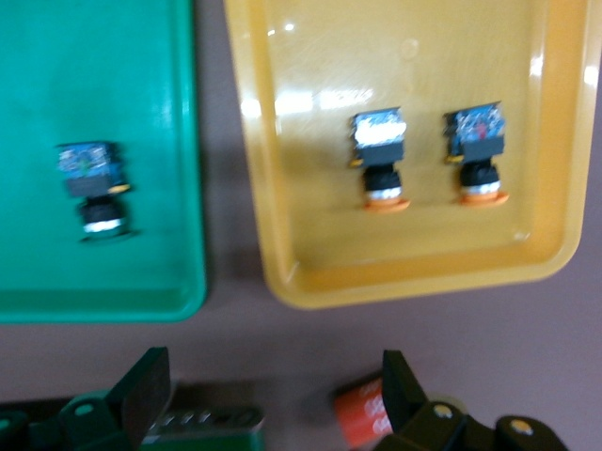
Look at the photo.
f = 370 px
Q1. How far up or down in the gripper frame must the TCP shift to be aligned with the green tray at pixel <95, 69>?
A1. Up: 165 mm

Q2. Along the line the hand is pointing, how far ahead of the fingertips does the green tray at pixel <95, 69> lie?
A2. 131 mm

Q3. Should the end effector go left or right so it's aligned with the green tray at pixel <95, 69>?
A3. Left

